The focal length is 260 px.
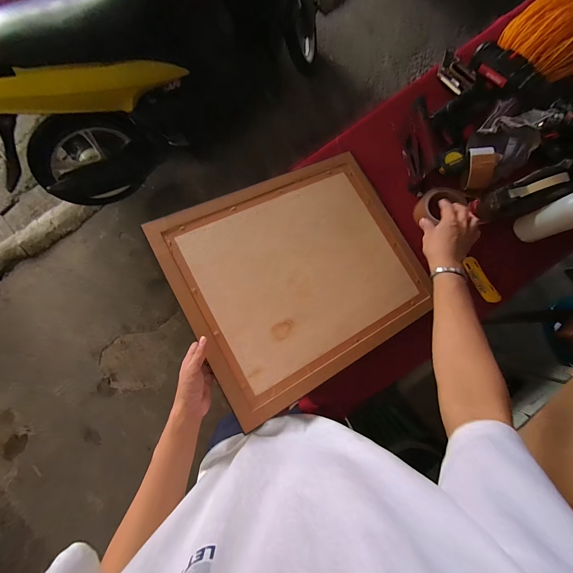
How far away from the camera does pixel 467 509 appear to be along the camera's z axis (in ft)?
0.79

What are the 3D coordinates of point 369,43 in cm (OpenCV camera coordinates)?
(44.9, -131.1, 142.0)

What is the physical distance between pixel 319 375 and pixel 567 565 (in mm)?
390

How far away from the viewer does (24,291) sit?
1.54 metres

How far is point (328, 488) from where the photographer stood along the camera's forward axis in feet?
1.02

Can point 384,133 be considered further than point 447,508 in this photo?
Yes

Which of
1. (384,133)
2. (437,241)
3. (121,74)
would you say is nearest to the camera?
(437,241)

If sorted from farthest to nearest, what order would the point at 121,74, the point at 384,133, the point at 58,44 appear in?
the point at 121,74 → the point at 58,44 → the point at 384,133

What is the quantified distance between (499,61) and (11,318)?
2.33 m

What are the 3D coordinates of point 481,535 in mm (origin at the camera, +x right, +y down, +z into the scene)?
(159, 202, 214)

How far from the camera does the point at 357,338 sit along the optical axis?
22.88 inches

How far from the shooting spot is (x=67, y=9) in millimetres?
818

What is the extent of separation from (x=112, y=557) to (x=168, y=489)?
87 mm

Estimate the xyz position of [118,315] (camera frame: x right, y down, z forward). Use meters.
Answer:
(-0.946, 0.161, 1.482)

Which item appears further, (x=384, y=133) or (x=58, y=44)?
(x=58, y=44)

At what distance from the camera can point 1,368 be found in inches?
60.17

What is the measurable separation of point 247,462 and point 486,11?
2347 mm

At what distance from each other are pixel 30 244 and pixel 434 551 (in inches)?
83.90

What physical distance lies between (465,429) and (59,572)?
445 mm

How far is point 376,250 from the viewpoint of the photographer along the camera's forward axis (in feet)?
2.09

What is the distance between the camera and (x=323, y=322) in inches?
23.08

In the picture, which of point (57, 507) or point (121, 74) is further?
point (57, 507)

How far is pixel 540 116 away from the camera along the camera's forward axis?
0.63 m
